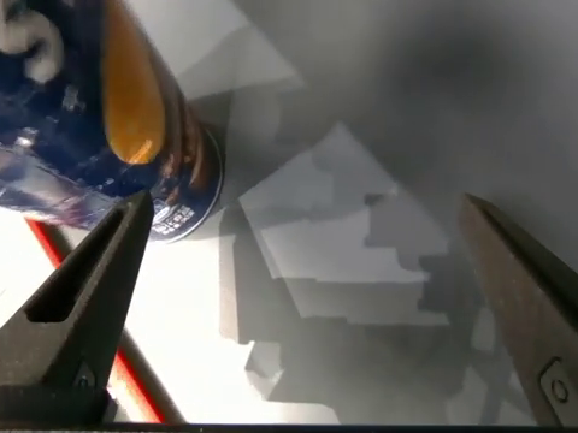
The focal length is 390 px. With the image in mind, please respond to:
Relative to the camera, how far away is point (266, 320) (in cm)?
18.7

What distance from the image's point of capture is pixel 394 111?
0.210 metres

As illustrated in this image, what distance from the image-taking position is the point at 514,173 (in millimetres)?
201

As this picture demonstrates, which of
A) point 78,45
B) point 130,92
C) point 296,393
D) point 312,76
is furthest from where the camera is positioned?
point 312,76

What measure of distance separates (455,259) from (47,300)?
6.76 inches

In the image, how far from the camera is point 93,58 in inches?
3.26

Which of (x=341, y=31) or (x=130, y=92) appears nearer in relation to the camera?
(x=130, y=92)

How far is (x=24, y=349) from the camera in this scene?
0.068 m

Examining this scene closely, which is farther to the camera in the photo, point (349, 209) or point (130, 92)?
point (349, 209)

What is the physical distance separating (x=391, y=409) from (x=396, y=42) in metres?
0.189

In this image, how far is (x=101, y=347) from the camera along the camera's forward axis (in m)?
0.085

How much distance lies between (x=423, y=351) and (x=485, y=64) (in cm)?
15.5

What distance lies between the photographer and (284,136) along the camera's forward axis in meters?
0.208

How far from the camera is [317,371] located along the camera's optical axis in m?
0.181

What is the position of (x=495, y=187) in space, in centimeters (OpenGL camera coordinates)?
(10.3, 1.5, -19.9)

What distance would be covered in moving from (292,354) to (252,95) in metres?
0.136

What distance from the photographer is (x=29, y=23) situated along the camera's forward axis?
0.216ft

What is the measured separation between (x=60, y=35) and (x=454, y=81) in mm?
197

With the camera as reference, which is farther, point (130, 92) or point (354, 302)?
point (354, 302)

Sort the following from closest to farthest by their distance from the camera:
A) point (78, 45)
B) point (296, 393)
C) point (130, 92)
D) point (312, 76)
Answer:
point (78, 45)
point (130, 92)
point (296, 393)
point (312, 76)

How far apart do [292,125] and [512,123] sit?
11.5 cm

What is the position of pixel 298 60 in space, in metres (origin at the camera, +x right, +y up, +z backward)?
(0.005, 0.087, -0.219)

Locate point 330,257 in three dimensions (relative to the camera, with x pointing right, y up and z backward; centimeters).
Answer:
(2.0, -2.0, -19.3)
